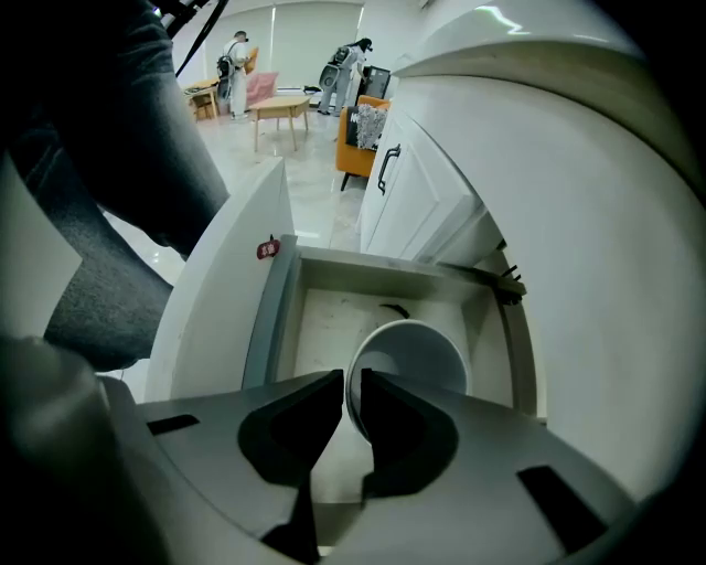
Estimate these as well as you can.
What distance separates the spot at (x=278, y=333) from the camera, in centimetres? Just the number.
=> 10.2
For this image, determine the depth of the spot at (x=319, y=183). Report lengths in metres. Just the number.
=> 1.095
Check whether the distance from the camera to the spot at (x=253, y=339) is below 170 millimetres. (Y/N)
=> Y
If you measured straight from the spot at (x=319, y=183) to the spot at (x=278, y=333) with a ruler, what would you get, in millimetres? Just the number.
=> 1296
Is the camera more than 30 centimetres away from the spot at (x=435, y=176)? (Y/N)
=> N
